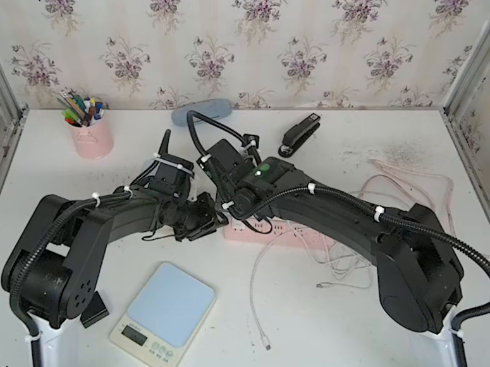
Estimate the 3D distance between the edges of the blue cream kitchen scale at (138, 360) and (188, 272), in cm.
17.8
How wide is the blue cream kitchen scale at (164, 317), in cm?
13.6
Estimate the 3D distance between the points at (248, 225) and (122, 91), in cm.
60.7
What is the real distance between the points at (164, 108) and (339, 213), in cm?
76.7
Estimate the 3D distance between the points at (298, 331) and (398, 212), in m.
0.412
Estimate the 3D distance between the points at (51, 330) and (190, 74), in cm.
76.8
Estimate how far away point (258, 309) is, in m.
0.887
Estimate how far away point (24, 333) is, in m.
0.565
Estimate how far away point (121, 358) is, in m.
0.831
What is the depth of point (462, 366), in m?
0.588
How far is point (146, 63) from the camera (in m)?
1.157
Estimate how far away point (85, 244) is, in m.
0.532
